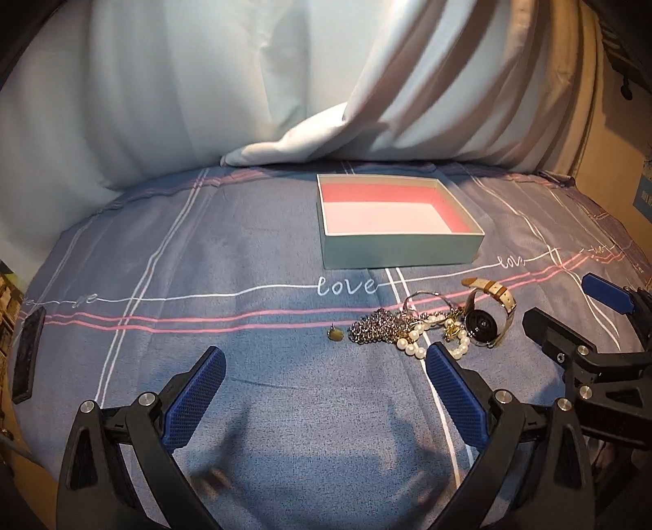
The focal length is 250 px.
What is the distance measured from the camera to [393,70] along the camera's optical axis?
27.1cm

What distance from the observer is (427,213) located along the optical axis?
379 millimetres

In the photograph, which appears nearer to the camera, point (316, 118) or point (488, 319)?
point (488, 319)

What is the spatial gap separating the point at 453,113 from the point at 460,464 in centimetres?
53.6

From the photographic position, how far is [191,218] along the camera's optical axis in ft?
1.19

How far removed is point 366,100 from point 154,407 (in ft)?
1.30

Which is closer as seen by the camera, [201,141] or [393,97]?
[393,97]

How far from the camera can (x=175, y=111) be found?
337 millimetres

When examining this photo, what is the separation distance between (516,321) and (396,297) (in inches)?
5.97

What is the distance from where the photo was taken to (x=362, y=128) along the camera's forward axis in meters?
0.39

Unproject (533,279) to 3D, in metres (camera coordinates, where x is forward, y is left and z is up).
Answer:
(0.267, -0.298, -0.007)

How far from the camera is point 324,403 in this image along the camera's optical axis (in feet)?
0.56

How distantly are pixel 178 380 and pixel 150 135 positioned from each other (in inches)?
20.75

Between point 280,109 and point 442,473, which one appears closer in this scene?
point 442,473

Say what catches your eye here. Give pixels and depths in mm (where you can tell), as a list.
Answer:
- dark phone [26, 354]
- pearl bracelet [412, 346]
- pale curtain [285, 102]: 417 mm
- beaded metal chain [373, 328]
- tiny stud [336, 334]: 217 mm
- watch [483, 324]: 218 mm

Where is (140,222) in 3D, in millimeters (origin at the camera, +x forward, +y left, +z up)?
(363, 342, 96)

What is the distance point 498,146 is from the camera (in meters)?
0.47

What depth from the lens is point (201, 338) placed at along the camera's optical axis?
0.689 feet
